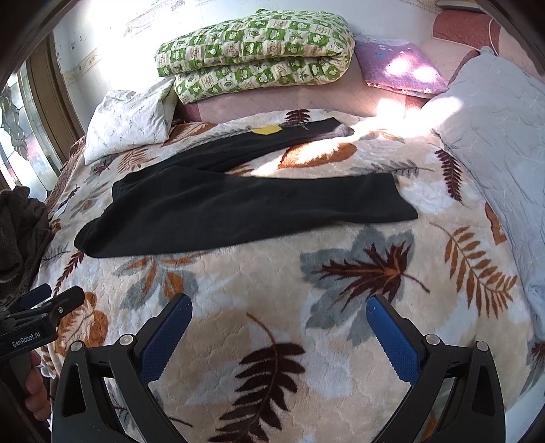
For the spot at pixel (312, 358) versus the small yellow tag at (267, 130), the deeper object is the small yellow tag at (267, 130).
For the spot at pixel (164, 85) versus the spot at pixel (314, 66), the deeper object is the spot at pixel (164, 85).
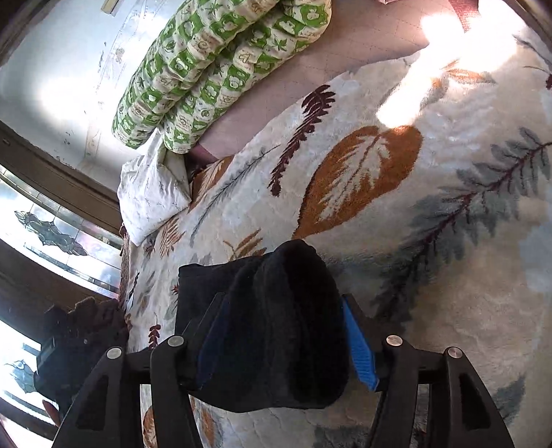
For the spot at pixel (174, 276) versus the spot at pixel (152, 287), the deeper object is the spot at pixel (152, 287).
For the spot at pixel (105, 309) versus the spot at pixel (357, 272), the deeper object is the spot at pixel (105, 309).
